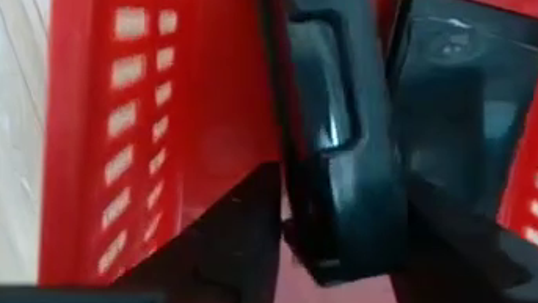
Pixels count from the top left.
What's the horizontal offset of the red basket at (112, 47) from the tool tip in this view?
3.3 centimetres to the left

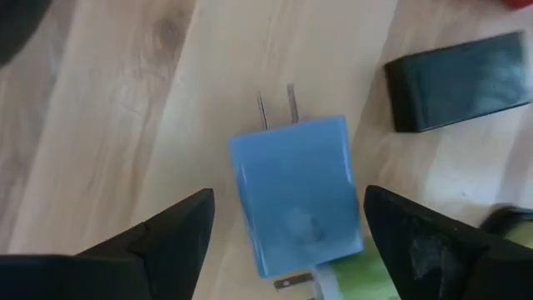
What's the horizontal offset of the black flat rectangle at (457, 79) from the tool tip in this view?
7.2 centimetres to the right

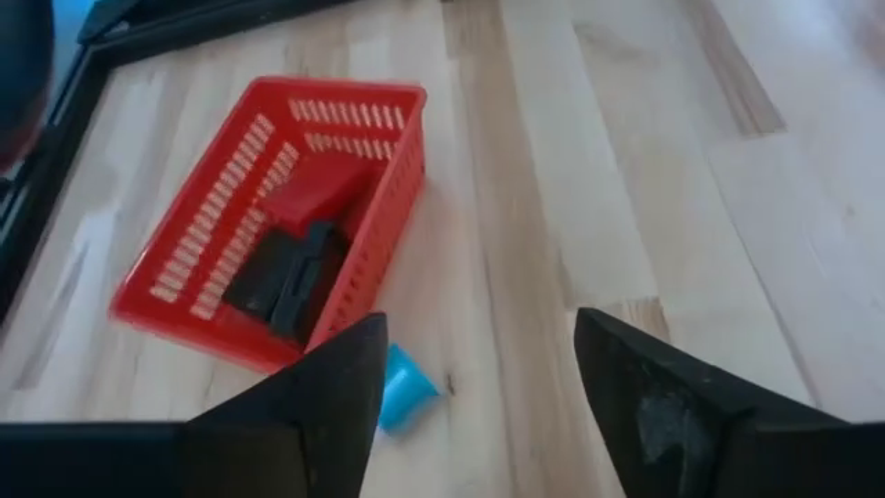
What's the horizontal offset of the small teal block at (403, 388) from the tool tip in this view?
2.9 centimetres to the left

